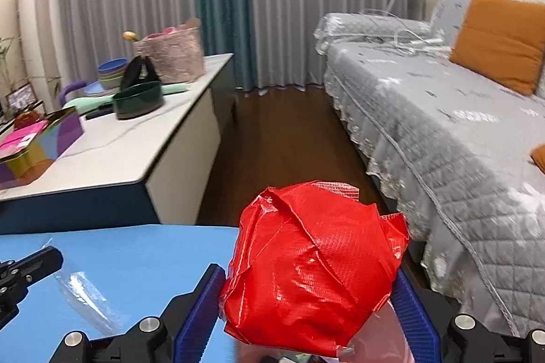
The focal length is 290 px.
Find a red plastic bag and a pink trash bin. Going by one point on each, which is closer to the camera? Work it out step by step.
Red plastic bag: pixel (317, 257), depth: about 10.3 cm
Pink trash bin: pixel (381, 362), depth: about 38.2 cm
Compare the depths: 10.3 < 38.2
Closer: red plastic bag
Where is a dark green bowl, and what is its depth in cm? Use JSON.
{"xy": [142, 98], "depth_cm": 58.9}
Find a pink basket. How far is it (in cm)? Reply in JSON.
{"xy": [175, 50], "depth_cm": 75.4}
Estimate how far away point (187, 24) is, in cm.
78.1
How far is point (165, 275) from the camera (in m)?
0.36
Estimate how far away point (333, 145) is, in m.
1.33
